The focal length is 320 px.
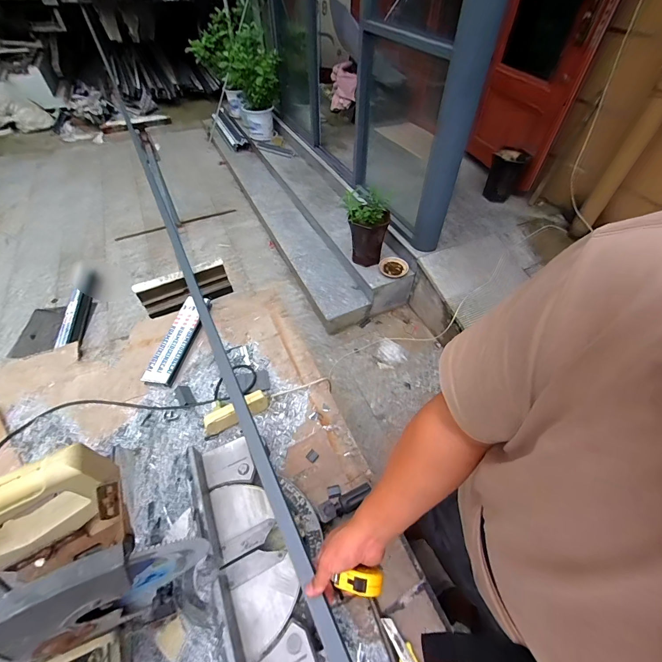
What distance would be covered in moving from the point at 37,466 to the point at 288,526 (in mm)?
412

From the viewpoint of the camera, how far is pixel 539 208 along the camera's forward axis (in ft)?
7.584

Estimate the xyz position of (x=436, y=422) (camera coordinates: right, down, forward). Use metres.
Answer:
(0.141, 0.119, 0.422)

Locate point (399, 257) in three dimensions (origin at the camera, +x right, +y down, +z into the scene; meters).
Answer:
(0.419, -0.454, 1.948)

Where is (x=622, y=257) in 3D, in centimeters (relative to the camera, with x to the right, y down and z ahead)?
(17.1, -4.4, 18.2)

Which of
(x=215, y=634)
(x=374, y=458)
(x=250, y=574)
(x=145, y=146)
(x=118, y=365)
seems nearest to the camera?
(x=215, y=634)

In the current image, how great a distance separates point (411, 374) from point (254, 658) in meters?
1.392

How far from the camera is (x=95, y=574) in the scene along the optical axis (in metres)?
0.340

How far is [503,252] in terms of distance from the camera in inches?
77.47

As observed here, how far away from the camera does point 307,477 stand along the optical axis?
0.805 metres

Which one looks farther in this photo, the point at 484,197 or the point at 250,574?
the point at 484,197

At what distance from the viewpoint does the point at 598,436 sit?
0.206m

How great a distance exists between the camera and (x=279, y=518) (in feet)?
2.034

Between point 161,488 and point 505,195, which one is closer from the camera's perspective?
point 161,488

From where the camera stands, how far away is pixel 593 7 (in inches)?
66.01

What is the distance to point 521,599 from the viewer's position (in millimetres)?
320

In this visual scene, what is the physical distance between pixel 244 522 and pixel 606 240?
75.3cm

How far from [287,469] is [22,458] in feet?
2.142

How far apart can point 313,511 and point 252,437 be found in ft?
0.691

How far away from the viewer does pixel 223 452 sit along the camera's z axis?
2.540 ft

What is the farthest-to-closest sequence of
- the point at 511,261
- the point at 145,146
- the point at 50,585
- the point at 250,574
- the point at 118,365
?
the point at 145,146 → the point at 511,261 → the point at 118,365 → the point at 250,574 → the point at 50,585

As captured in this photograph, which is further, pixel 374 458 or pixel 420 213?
pixel 420 213

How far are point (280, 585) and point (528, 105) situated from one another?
114.05 inches
